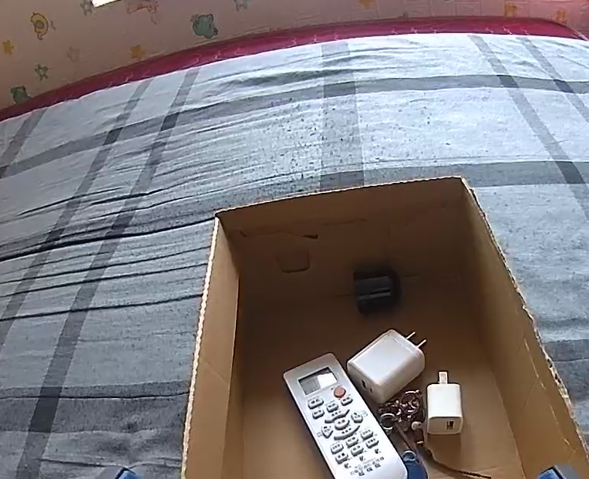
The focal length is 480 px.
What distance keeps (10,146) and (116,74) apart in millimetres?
487

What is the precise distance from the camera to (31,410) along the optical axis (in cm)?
41.1

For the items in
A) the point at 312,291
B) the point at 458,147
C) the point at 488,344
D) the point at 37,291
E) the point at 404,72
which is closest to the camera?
the point at 488,344

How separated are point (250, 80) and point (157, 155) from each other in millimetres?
262

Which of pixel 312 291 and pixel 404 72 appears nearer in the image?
pixel 312 291

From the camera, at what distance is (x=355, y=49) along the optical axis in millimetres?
945

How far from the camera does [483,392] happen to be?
1.141 ft

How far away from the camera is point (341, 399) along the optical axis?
35.0 centimetres

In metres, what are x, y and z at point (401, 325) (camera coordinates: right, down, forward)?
(0.097, 0.077, 0.420)

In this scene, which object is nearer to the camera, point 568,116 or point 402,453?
point 402,453

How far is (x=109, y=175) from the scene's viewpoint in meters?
0.757

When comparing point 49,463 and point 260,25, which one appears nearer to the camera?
point 49,463

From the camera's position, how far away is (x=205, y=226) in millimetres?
598

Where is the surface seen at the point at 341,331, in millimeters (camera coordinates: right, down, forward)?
(43, 84, 428)

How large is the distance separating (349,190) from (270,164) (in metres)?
0.292

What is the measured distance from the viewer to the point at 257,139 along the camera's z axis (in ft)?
2.432

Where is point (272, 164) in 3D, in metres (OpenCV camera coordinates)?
(-0.032, -0.107, 0.674)

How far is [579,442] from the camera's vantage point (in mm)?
196

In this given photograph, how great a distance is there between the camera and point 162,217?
2.085 feet

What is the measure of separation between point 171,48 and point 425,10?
30.03 inches

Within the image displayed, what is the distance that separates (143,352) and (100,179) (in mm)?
409

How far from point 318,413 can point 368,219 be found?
0.173 m

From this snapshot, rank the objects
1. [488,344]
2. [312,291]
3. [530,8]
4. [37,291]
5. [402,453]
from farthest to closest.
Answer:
1. [530,8]
2. [37,291]
3. [312,291]
4. [488,344]
5. [402,453]
